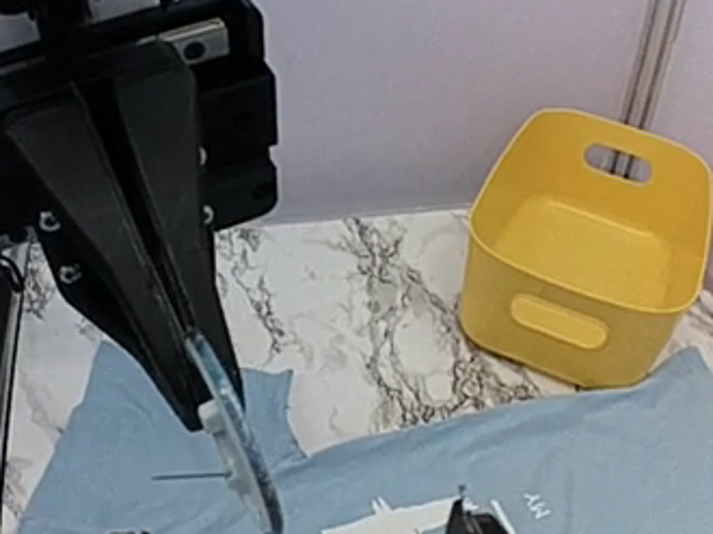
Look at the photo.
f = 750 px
The spot at (39, 388) or the spot at (217, 381): which one is farther away from the camera?
Options: the spot at (217, 381) | the spot at (39, 388)
the spot at (39, 388)
How far is the spot at (675, 65) from me, looking through this camera?
Options: 171 cm | 83 cm | 354 cm
83 cm
Please tell me the depth of the spot at (240, 264) as seen from the camera.
Options: 73 cm | 114 cm
73 cm
what's the real distance the spot at (240, 264) to the spot at (675, 65)
Options: 17 cm | 57 cm | 31 cm | 9 cm
57 cm
